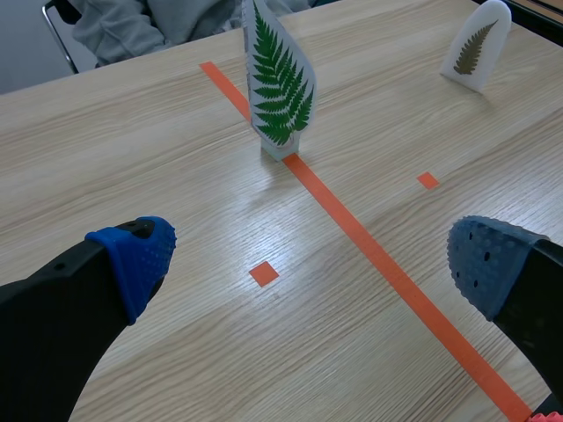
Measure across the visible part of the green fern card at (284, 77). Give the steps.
Physical size ≈ 5.8 cm
Opposite edges: (247, 81), (314, 75)
Size in pixels = √((314 - 247)² + (81 - 75)²) = 67 px
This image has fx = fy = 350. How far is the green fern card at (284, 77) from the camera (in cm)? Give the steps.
Depth = focal length · physical size / size in pixels = 350 · 5.8 / 67 = 30.3 cm
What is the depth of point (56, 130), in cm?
38.7
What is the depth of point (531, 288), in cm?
7.8
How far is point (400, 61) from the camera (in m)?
0.48
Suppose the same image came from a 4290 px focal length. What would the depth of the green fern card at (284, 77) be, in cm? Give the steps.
Depth = focal length · physical size / size in pixels = 4290 · 5.8 / 67 = 371.4 cm
